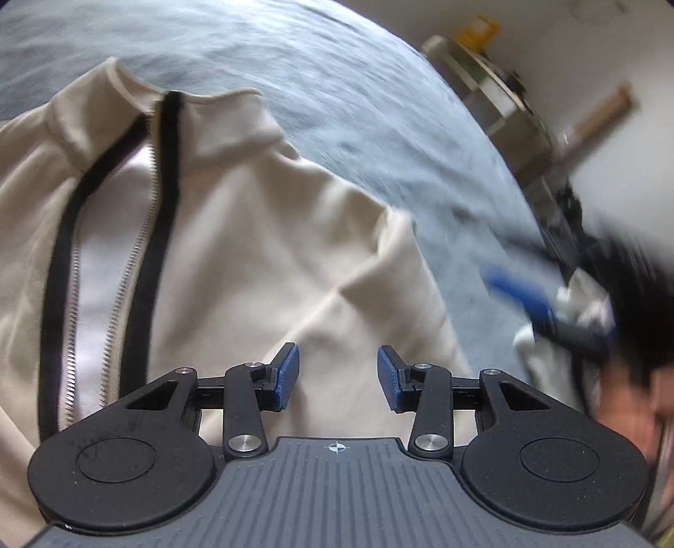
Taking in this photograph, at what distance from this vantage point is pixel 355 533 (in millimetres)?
39

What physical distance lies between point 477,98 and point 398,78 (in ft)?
3.777

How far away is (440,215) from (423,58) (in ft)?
3.496

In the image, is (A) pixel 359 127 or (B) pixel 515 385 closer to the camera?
(B) pixel 515 385

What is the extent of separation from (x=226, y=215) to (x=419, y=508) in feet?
0.607

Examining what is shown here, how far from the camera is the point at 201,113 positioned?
18.2 cm

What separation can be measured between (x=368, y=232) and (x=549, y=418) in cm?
20.2

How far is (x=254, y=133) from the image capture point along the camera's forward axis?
0.208 metres

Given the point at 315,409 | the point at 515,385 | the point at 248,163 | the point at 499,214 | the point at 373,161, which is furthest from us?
the point at 499,214

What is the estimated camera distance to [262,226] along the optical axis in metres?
0.201

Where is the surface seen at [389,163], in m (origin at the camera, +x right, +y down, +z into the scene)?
(0.059, -0.140, 0.361)

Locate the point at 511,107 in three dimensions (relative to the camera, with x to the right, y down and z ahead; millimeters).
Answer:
(854, -861, 1242)

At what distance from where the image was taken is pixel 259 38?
0.352 m

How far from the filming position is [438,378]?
3.68 inches

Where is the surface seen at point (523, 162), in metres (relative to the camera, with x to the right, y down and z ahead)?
(1.049, -0.673, 1.511)

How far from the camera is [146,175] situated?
0.168 m

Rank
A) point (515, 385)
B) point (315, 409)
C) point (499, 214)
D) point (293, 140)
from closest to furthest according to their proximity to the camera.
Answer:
point (515, 385) → point (315, 409) → point (293, 140) → point (499, 214)

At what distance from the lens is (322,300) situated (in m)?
0.199

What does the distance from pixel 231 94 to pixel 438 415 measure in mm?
241

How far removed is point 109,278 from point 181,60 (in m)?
0.258

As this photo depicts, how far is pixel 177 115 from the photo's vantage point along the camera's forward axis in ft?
0.553

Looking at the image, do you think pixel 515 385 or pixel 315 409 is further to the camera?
pixel 315 409

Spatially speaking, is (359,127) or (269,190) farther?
(359,127)
